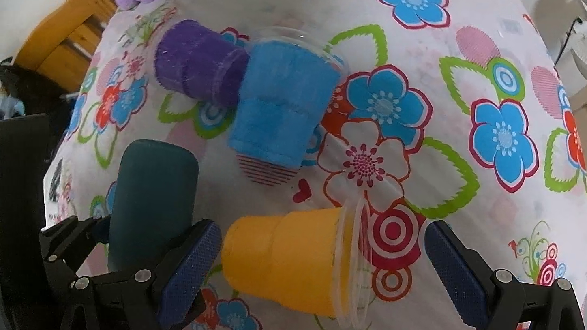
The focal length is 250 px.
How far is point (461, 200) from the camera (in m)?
0.17
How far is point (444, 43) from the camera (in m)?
0.21
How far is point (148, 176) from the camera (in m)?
0.13
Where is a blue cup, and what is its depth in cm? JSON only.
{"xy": [291, 78], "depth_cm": 14.6}
